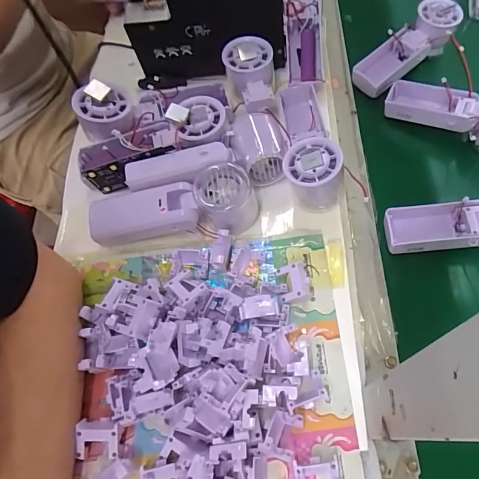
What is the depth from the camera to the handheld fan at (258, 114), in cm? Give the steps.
Opposite edges: (241, 37), (268, 185)
Physical size parallel to the image plane ≈ 17.4 cm
Apparent size = √((268 - 241)² + (185 - 37)²) = 150 px
Focal length ≈ 370 px
Depth = focal length · physical size / apparent size = 370 · 17.4 / 150 = 42.9 cm
